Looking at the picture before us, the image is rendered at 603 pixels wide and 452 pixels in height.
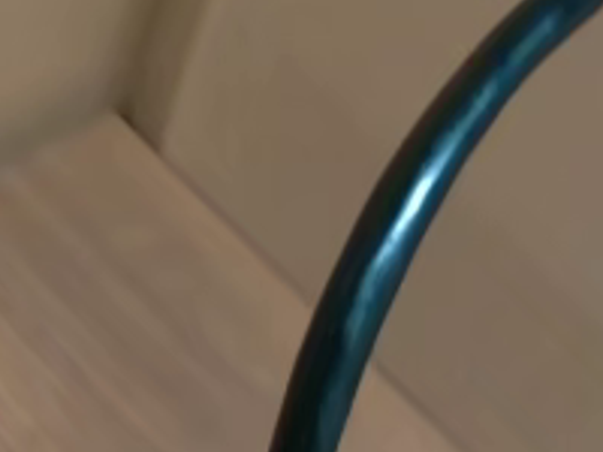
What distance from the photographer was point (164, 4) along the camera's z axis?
0.743 m

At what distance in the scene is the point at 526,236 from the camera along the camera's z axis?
2.007ft

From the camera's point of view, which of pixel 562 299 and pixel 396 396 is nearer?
pixel 562 299

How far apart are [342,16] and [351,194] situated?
0.129m

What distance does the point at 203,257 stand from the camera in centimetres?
76.7

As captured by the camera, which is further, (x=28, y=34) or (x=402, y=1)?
(x=28, y=34)

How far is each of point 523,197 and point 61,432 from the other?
33.2 centimetres

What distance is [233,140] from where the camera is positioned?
75.5 cm

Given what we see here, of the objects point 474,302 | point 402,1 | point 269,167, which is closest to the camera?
point 402,1

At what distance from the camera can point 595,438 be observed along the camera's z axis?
64.7 cm

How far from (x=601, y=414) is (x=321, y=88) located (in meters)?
0.283

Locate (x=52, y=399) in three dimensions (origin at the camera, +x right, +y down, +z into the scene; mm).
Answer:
(-166, 116, 652)

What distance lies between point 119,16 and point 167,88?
6.8 cm

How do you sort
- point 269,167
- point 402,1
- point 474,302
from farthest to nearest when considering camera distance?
1. point 269,167
2. point 474,302
3. point 402,1

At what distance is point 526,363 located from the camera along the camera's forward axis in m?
0.657

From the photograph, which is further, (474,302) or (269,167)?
(269,167)

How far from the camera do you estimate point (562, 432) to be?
2.178 feet

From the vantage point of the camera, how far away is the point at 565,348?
2.069 feet

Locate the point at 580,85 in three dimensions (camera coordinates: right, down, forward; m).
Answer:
(0.154, -0.077, 0.543)

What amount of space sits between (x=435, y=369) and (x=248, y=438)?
0.145 metres

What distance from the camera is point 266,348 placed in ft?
2.406

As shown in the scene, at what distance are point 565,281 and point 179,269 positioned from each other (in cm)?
29.5

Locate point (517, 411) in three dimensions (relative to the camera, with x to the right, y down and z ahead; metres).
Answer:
(0.149, 0.129, 0.683)
